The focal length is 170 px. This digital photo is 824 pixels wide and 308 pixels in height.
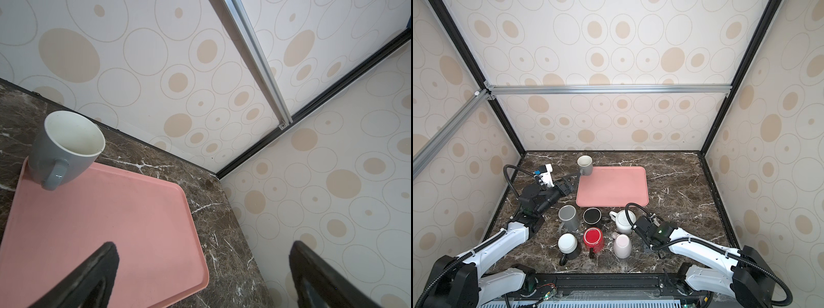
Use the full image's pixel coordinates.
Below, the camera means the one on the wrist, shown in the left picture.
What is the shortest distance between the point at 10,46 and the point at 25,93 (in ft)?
0.260

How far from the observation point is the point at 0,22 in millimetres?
291

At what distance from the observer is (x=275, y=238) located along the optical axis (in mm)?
749

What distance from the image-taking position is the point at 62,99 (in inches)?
16.23

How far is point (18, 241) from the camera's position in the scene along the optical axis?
0.214m

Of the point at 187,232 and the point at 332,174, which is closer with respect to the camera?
the point at 187,232

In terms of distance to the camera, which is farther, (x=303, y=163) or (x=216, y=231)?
(x=303, y=163)

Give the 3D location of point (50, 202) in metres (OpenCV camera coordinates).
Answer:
(-0.243, 0.071, 0.264)

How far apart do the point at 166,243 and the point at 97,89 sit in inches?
15.47

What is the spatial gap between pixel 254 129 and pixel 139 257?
659 mm

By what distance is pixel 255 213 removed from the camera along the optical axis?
2.700ft

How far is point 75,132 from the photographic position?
279 millimetres

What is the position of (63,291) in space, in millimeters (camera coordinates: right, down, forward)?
(-52, 47, 62)

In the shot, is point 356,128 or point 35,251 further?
point 356,128

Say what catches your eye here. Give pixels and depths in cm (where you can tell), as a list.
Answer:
- pink tray [104,226]: 30.9 cm
- grey mug [64,149]

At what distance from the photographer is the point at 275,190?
0.800 m

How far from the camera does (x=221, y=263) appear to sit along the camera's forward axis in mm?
518

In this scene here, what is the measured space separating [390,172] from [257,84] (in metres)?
0.536
